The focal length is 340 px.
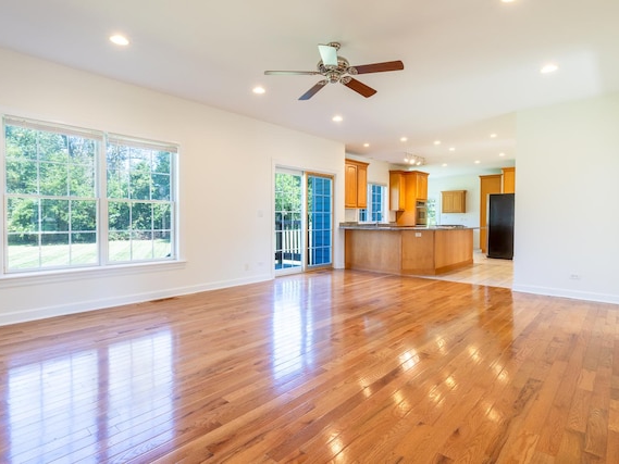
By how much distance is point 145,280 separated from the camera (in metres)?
4.64

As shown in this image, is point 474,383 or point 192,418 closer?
point 192,418

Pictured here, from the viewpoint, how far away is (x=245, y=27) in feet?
10.1

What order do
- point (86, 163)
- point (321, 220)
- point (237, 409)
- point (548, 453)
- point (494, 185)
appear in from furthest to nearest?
point (494, 185)
point (321, 220)
point (86, 163)
point (237, 409)
point (548, 453)

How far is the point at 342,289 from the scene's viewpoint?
5.46 metres

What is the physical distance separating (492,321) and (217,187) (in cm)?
419

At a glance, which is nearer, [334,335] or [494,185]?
[334,335]

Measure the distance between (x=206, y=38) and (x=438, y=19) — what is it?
2.10 m

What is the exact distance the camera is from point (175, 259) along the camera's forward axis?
4983 mm

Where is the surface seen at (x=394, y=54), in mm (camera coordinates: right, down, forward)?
(875, -1830, 3563)

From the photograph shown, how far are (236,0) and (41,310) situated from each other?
148 inches

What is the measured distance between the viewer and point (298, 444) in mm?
1671

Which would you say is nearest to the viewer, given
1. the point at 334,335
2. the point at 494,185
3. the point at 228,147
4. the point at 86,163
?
the point at 334,335

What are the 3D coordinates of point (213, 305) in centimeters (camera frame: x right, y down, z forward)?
(-121, 94, 436)

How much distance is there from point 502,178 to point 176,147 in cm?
963

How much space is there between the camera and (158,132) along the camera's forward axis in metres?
4.71

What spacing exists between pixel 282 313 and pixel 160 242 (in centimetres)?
213

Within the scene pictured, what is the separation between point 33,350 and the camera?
9.41 feet

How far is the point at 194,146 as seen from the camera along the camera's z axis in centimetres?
512

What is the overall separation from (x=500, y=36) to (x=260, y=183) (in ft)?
13.2

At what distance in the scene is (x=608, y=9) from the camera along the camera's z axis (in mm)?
2760

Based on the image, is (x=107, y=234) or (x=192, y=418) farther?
(x=107, y=234)

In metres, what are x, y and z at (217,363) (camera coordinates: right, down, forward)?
(-0.70, 1.00, 2.62)
